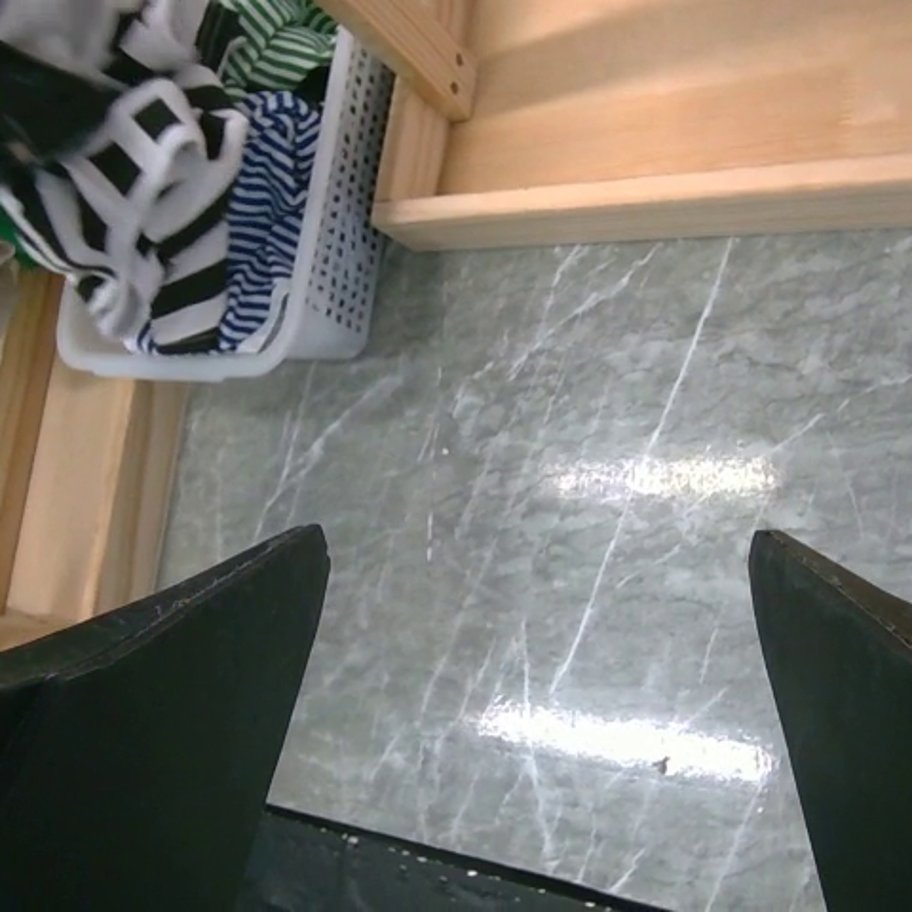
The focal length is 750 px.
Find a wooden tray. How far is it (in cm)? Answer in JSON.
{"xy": [631, 118], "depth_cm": 47.7}
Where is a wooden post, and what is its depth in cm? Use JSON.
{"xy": [399, 29], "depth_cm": 47.1}
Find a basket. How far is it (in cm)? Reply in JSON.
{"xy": [327, 312], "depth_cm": 49.2}
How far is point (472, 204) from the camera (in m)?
0.467
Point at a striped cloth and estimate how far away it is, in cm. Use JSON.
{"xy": [289, 33], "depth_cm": 48.3}
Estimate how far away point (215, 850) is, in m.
0.104
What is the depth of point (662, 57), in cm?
47.3
